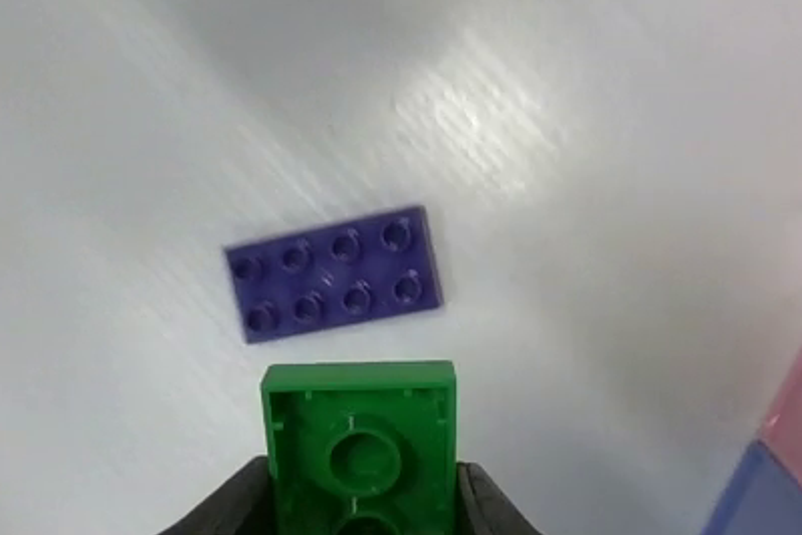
Question: If the rule is 'grab the purple lego @ x=364, y=270 unless it is farther from the camera than the dark green lego @ x=360, y=433', should the purple lego @ x=364, y=270 be grabbed?
A. yes
B. no
Answer: B. no

Question: Suppose both were swapped for identical balls at the same spots. Which ball would appear larger, the purple lego @ x=364, y=270 or the dark green lego @ x=360, y=433?
A. the purple lego
B. the dark green lego
Answer: B. the dark green lego

